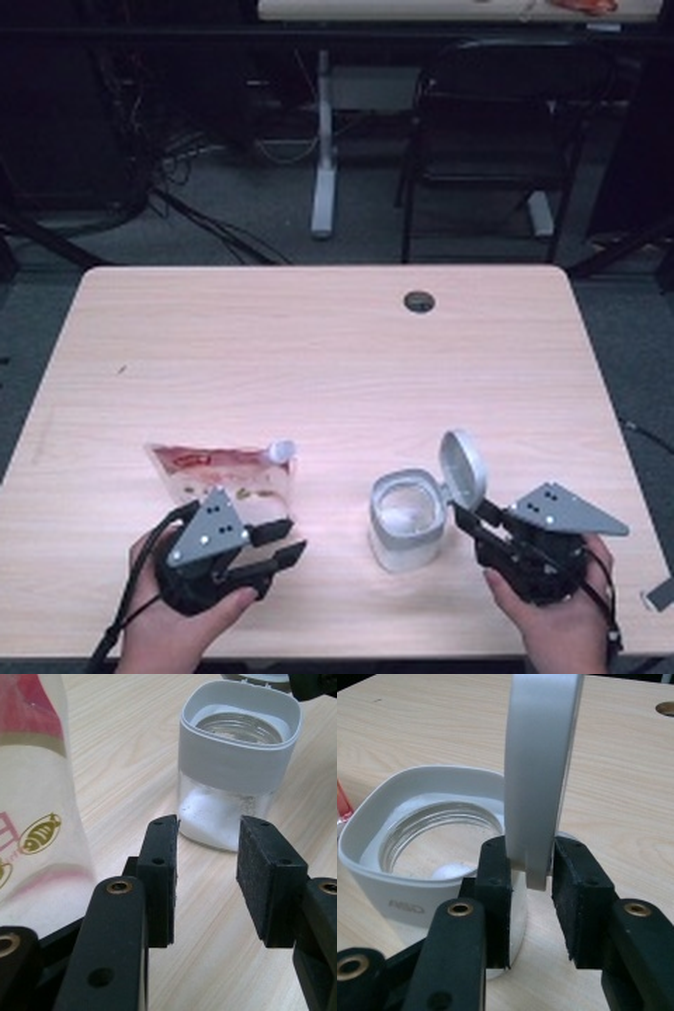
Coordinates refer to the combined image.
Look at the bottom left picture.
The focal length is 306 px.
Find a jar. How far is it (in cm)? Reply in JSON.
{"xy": [235, 752], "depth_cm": 17.9}
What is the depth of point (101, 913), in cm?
6.6
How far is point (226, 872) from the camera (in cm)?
24.1
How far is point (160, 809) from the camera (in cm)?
27.9
